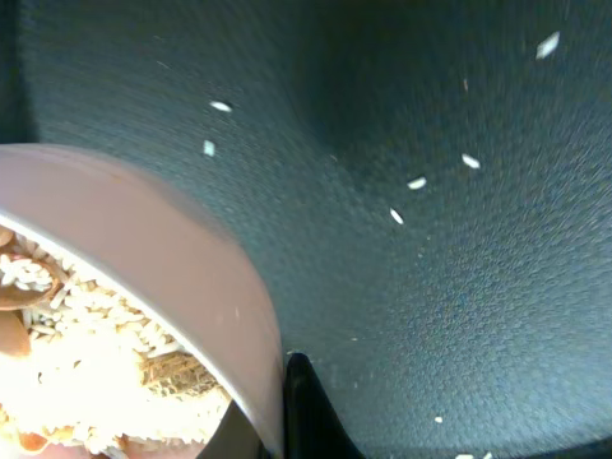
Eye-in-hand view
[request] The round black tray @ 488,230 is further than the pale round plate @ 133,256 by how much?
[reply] My estimate is 0.098 m.
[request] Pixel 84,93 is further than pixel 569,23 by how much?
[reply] My estimate is 0.049 m.
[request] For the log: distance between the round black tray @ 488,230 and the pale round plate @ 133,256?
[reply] About 0.140 m.
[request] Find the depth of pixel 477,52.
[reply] Around 0.141 m.
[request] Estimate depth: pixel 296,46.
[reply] I'd estimate 0.153 m.
